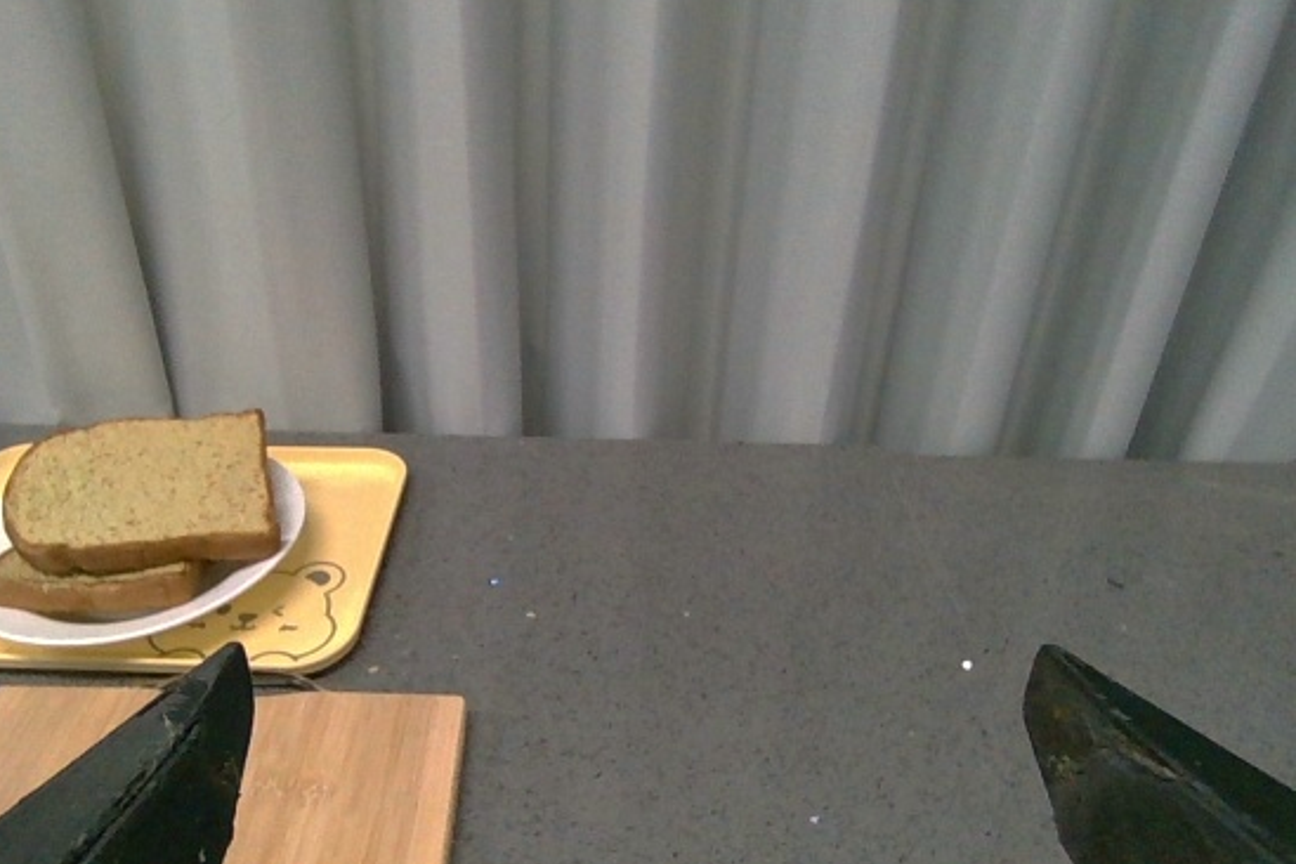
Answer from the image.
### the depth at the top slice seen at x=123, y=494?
That's 0.519 metres.

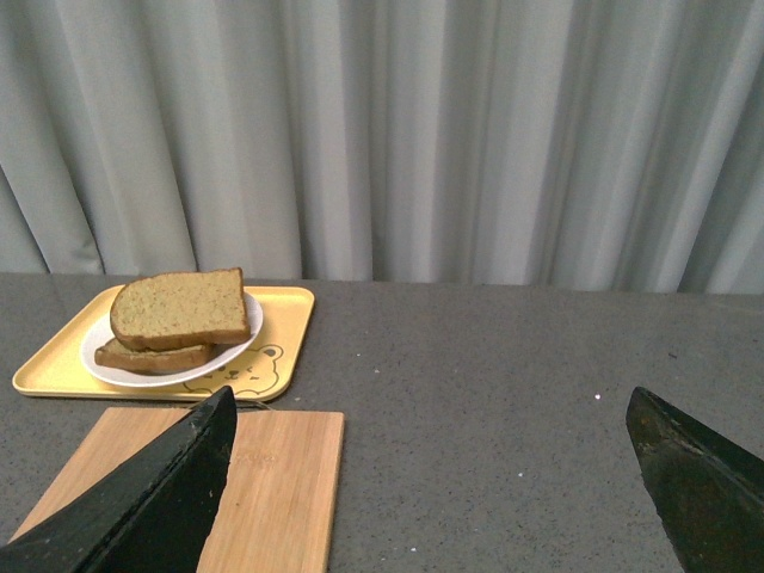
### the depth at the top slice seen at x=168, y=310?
That's 0.519 metres.

